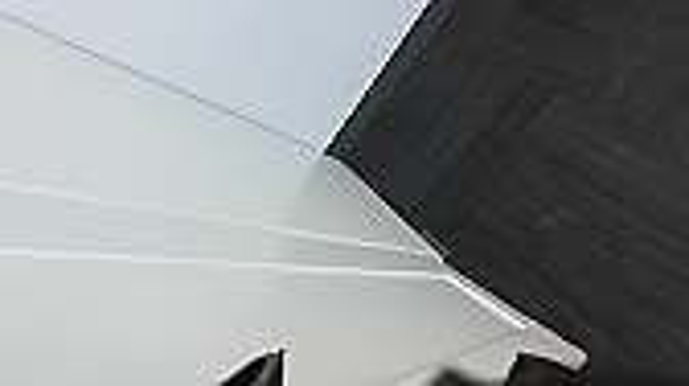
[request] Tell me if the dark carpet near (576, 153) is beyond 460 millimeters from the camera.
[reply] Yes.
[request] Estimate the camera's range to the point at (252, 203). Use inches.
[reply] 21.9 inches.
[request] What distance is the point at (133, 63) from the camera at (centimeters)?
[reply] 86.4 centimeters.
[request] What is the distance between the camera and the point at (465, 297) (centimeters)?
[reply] 74.0 centimeters.
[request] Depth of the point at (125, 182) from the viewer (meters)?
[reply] 0.409 meters.
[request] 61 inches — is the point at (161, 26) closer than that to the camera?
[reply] Yes.
